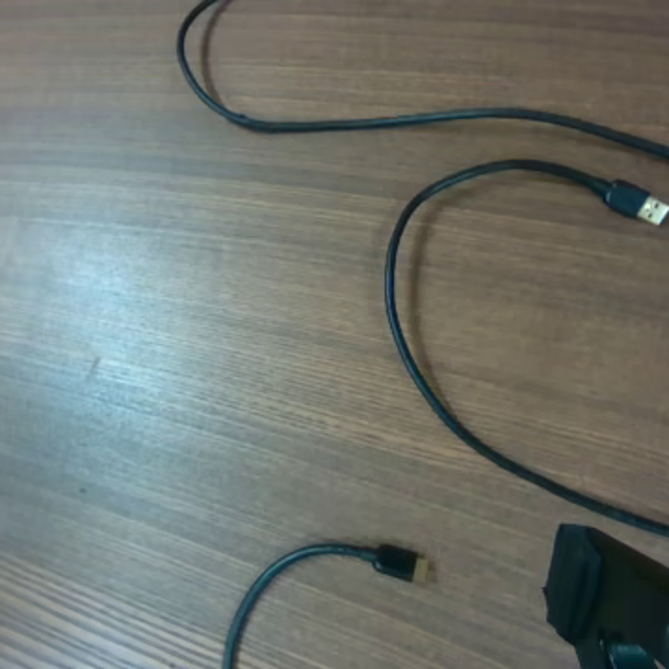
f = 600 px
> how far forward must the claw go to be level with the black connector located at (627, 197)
26.3 centimetres
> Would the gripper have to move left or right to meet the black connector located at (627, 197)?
Right
